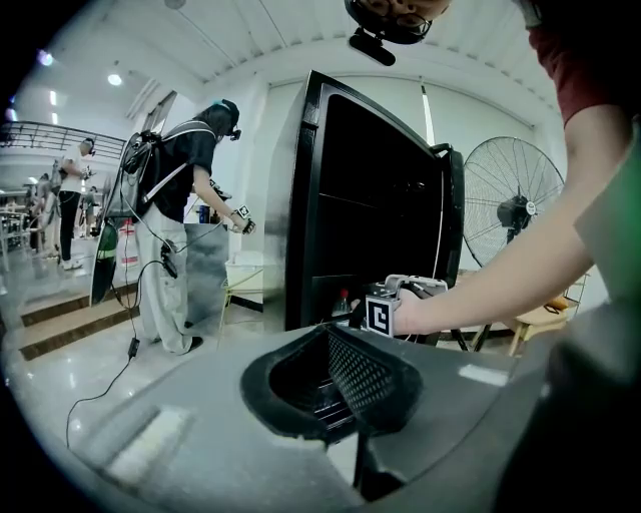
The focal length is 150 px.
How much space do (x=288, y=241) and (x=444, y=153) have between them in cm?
44.6

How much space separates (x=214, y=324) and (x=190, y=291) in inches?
13.15

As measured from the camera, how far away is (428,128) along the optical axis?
100.3 cm

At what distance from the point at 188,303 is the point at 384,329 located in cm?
135.8

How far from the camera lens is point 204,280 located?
3.385ft

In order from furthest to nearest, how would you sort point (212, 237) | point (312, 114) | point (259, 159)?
1. point (259, 159)
2. point (212, 237)
3. point (312, 114)

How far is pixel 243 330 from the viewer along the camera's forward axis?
1049 millimetres

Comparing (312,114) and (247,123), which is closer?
(312,114)

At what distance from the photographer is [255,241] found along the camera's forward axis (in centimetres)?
144.4

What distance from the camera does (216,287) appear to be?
1141mm

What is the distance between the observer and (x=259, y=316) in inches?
49.34

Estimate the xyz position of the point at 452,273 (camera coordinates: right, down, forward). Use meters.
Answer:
(0.320, 0.052, 0.309)

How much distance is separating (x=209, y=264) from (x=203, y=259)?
0.232ft

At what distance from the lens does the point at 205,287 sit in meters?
1.04

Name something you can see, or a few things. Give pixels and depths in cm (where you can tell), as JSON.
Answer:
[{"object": "big standing fan", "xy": [511, 205]}, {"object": "walls", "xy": [263, 169], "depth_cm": 133.3}]

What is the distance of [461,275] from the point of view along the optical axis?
3.829 feet

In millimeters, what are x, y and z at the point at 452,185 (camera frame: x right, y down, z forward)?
(311, -161, 283)

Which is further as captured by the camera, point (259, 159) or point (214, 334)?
point (259, 159)
